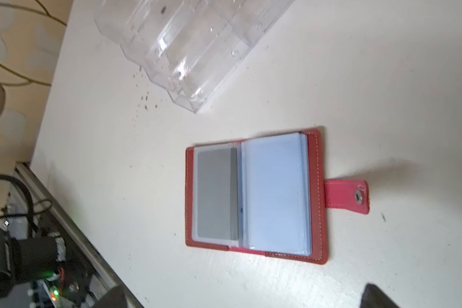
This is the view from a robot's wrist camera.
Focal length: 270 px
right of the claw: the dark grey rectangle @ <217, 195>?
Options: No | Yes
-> No
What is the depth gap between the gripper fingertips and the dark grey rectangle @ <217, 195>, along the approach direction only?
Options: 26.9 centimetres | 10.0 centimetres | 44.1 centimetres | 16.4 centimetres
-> 16.4 centimetres
